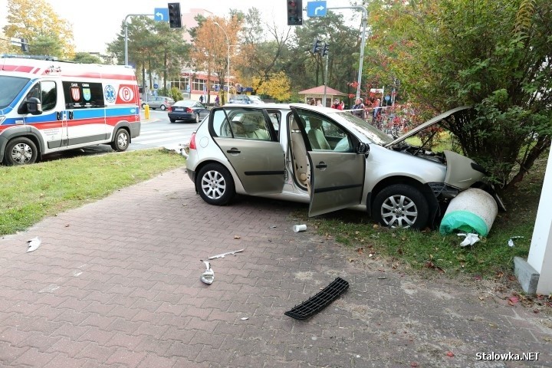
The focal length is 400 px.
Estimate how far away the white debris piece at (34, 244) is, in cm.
484.4
